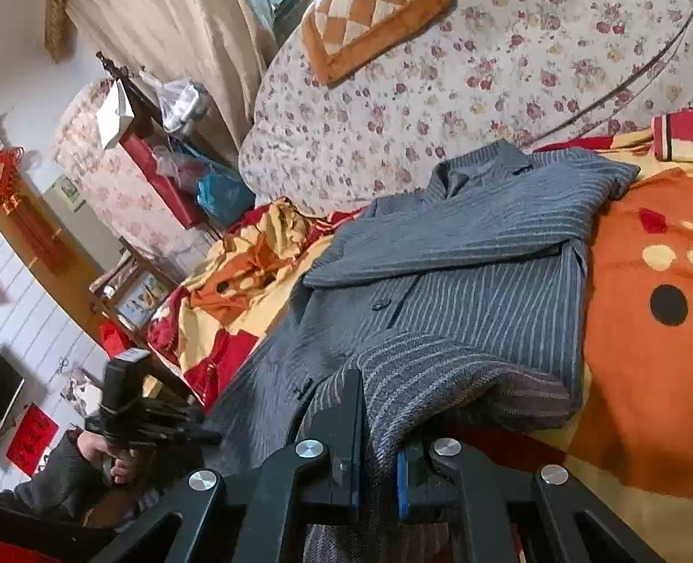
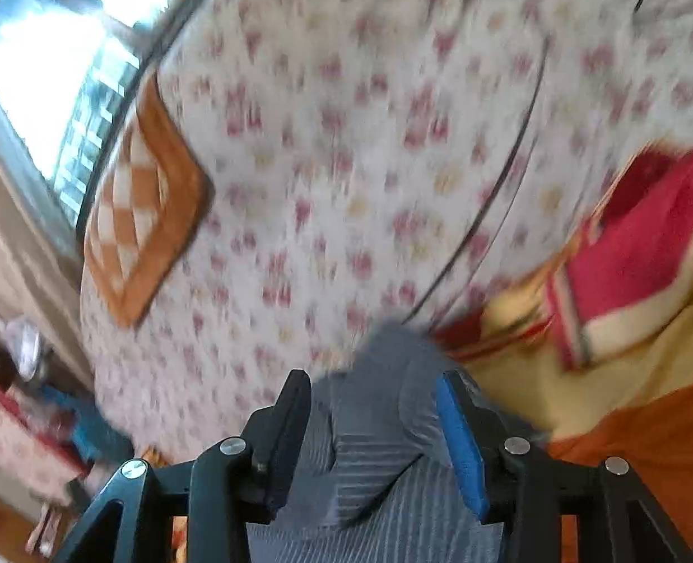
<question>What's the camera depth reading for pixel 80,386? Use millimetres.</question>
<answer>roughly 1110 millimetres</answer>
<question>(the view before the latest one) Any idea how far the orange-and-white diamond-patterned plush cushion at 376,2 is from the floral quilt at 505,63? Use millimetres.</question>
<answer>roughly 299 millimetres</answer>
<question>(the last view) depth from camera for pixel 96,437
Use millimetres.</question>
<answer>roughly 901 millimetres</answer>
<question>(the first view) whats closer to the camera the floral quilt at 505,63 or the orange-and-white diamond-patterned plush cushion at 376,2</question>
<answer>the floral quilt</answer>
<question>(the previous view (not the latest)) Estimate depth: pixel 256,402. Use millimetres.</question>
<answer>roughly 393 millimetres</answer>
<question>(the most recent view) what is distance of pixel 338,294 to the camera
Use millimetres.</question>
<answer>roughly 379 millimetres</answer>
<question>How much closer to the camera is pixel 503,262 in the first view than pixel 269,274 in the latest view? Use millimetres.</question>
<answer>154 millimetres</answer>
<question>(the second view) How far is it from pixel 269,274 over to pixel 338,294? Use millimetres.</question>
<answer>roughly 107 millimetres</answer>
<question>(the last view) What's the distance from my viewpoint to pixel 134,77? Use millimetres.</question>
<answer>roughly 714 millimetres</answer>
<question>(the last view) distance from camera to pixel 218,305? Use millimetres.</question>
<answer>roughly 485 millimetres</answer>
